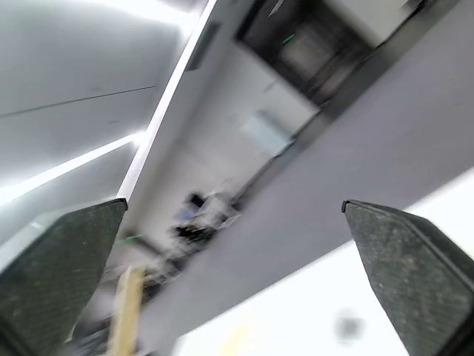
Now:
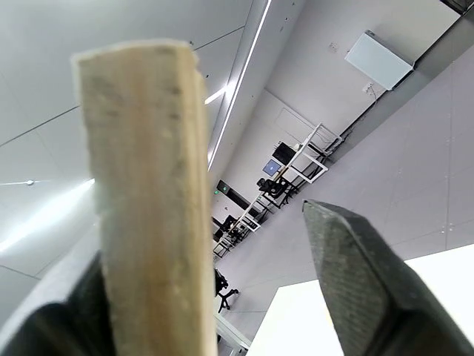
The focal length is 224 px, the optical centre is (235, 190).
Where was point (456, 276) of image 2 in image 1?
[291, 296]
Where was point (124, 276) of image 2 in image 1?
out of view
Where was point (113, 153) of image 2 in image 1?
out of view
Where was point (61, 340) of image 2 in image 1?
on the gripper
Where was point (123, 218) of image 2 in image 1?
out of view
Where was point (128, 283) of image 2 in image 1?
out of view
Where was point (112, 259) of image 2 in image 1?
out of view
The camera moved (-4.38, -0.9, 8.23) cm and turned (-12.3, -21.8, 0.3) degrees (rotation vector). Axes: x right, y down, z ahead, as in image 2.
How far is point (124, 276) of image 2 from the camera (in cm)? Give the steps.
In image 1: out of view, so can't triangulate
Estimated depth ≈ 5.4 cm
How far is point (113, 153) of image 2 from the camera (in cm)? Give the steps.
In image 1: out of view, so can't triangulate
Estimated depth ≈ 5.1 cm
